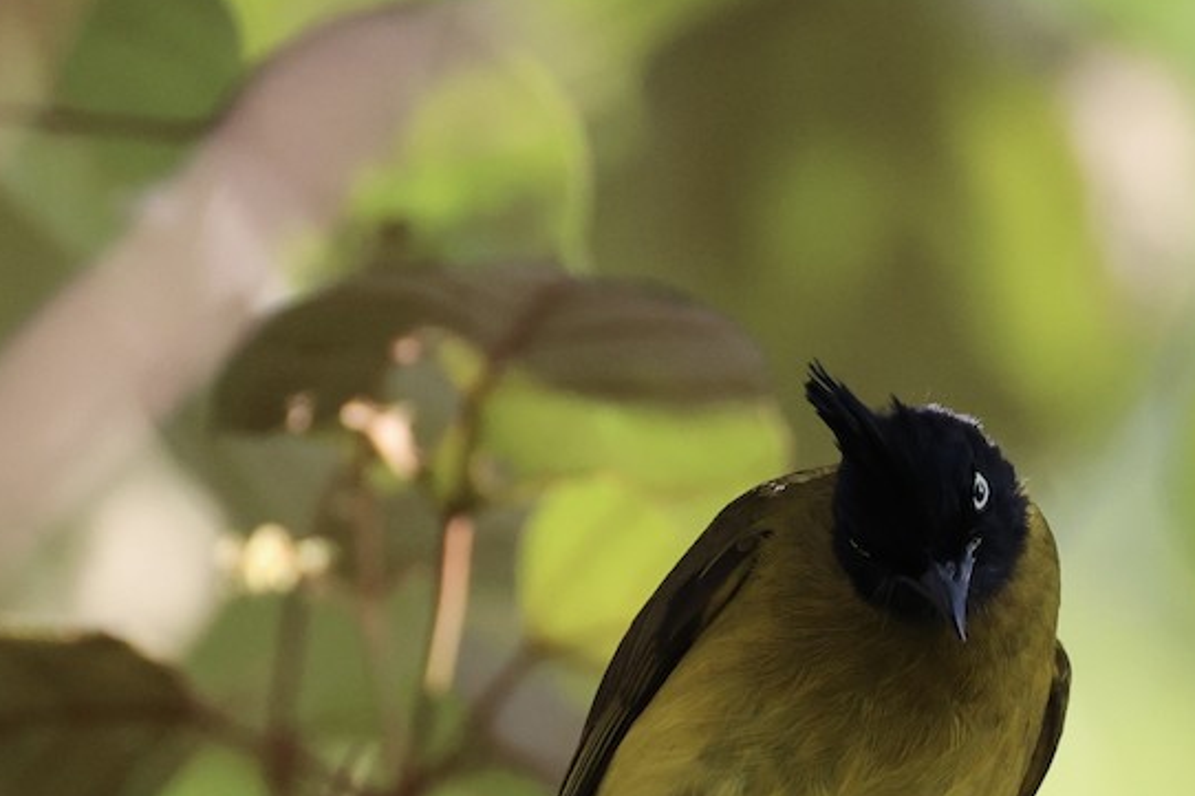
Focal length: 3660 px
What depth would a depth sensor at the camera report for the sunlit leaf at 490,323?

around 0.434 metres

What depth would a depth sensor at the camera report for the point at 852,208?

around 0.500 metres

What depth would a depth sensor at the camera report for the point at 891,192?

around 0.500 metres

What depth would a depth sensor at the camera report for the point at 1066,303?

around 0.510 metres

What depth would a depth sensor at the camera report for the point at 812,706?

around 0.508 metres

Distance between the point at 812,706 and the sunlit leaf at 490,323 please

around 0.093 metres

Distance between the point at 852,208 and the point at 891,192 please

around 0.006 metres

